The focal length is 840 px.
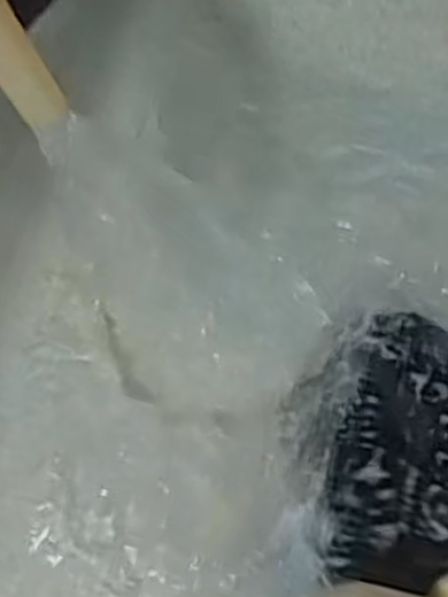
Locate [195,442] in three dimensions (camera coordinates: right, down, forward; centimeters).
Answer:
(-1.6, 8.4, 52.6)

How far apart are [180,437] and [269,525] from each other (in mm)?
77

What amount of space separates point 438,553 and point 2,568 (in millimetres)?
233

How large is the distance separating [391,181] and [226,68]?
13.9cm

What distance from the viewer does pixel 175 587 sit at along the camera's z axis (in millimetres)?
485

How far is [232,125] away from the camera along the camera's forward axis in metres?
0.57

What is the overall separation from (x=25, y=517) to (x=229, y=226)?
202 mm

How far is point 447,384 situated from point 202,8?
30.2cm

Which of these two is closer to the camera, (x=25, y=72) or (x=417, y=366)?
(x=25, y=72)

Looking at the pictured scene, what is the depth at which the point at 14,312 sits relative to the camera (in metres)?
0.50

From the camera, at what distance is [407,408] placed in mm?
516

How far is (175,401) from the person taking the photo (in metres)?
0.53

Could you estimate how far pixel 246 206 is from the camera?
54.9 centimetres

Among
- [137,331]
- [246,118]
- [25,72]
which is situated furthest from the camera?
[246,118]

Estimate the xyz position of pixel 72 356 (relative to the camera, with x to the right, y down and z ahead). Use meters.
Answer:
(-0.088, 0.032, 0.516)

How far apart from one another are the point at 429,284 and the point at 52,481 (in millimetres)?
258

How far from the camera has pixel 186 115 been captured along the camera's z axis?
557 mm

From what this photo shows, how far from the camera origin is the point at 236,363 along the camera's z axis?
20.63 inches

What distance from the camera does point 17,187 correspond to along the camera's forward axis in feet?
1.48

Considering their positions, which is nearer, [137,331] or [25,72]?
[25,72]

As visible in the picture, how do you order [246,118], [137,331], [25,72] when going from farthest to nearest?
[246,118]
[137,331]
[25,72]

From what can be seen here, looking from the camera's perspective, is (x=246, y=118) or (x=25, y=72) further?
(x=246, y=118)

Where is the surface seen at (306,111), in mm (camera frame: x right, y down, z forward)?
(58, -131, 581)
